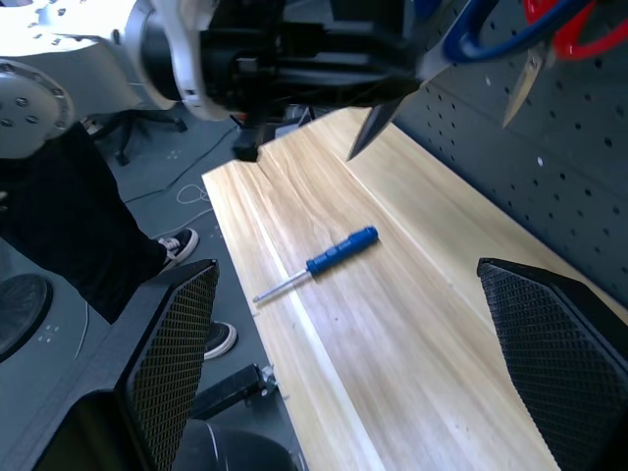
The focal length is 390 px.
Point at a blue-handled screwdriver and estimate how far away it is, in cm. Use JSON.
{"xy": [365, 237], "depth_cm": 42.5}
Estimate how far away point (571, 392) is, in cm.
6.8
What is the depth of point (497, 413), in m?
0.287
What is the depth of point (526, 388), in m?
0.082
